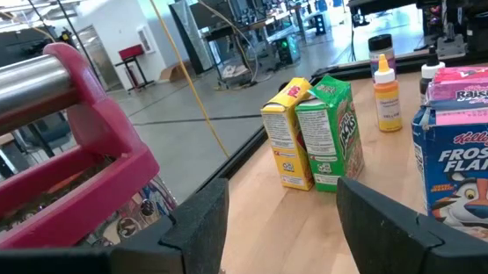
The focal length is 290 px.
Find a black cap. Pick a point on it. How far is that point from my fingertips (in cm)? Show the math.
Where the fingertips would meet: at (281, 188), depth ≈ 11.0 cm
Black cap: at (380, 42), depth ≈ 55.1 cm
Ahead = object depth - fingertip depth = 55.1 - 11.0 = 44.1 cm
Right of the fingertips ≈ 23.4 cm
Down from the fingertips ≈ -20.6 cm
Distance = √(ahead² + right² + down²) = √(44.1² + 23.4² + (-20.6)²) = 54.0 cm
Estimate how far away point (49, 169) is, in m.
0.16
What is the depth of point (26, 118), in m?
0.12
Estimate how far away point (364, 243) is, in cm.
8.4
